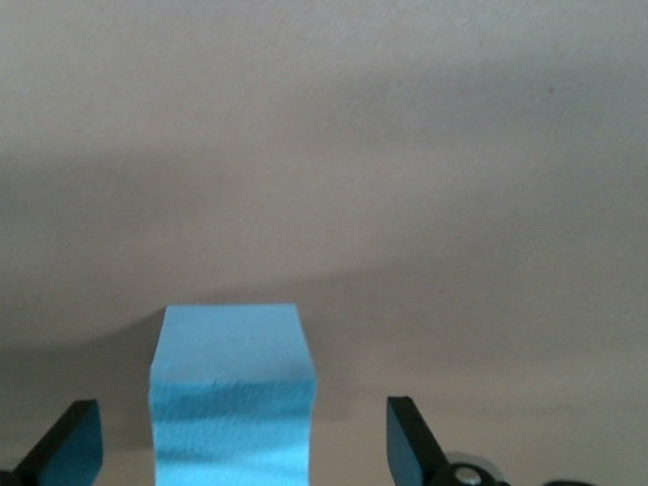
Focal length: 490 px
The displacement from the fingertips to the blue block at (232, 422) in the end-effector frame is 4mm to the left, 8mm down and 4mm forward.
